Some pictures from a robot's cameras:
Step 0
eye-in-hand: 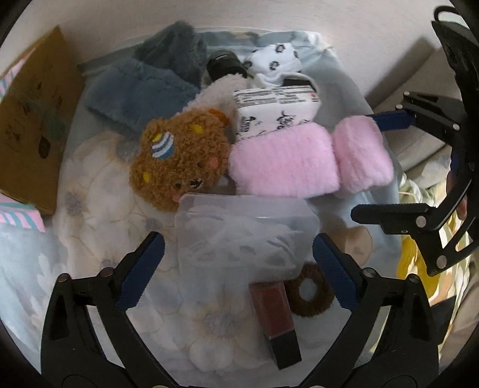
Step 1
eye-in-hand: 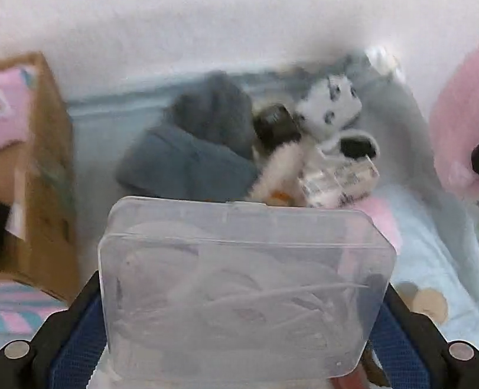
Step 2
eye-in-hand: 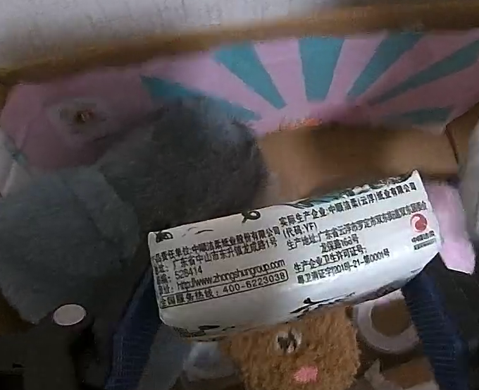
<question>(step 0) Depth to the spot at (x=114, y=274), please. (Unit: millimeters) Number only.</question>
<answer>63</answer>
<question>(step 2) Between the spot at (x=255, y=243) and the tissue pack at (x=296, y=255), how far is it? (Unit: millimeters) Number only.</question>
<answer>9</answer>
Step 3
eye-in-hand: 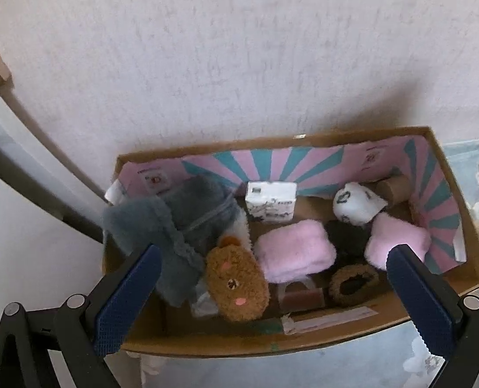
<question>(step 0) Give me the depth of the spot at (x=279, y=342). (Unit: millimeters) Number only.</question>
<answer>98</answer>
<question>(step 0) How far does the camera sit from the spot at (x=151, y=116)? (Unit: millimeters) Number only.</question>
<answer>143</answer>
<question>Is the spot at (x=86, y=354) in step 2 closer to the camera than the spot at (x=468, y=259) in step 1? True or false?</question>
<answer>true</answer>
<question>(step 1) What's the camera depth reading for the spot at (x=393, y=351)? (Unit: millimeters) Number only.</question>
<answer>84</answer>
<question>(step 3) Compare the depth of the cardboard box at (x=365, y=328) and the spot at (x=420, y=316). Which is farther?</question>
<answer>cardboard box at (x=365, y=328)</answer>
